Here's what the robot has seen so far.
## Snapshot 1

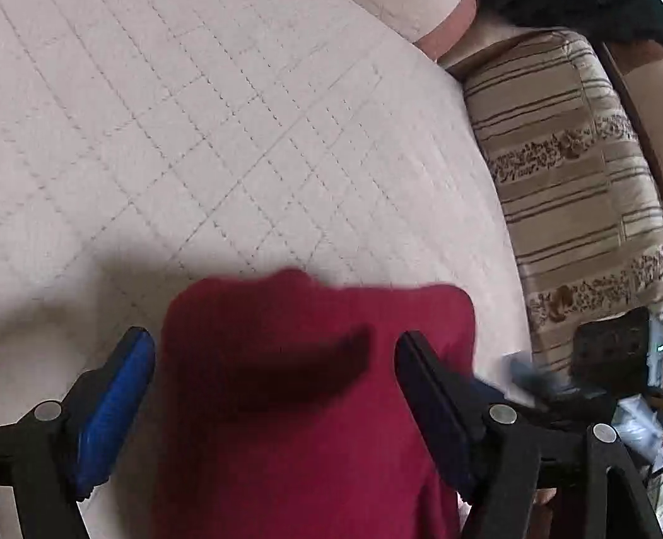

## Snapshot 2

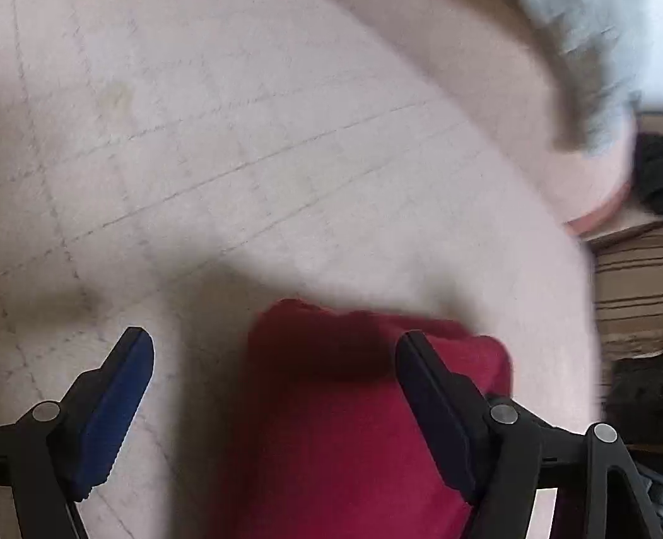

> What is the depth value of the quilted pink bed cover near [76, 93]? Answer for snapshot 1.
158 millimetres
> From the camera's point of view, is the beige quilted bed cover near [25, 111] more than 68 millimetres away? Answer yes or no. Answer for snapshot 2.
yes
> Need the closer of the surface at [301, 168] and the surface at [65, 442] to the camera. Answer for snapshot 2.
the surface at [65, 442]
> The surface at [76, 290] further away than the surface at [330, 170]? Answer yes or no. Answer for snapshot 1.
no
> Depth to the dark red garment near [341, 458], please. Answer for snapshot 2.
140 millimetres
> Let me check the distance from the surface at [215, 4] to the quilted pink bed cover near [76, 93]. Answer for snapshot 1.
165 millimetres
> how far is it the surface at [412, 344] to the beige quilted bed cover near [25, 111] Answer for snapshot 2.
188 millimetres
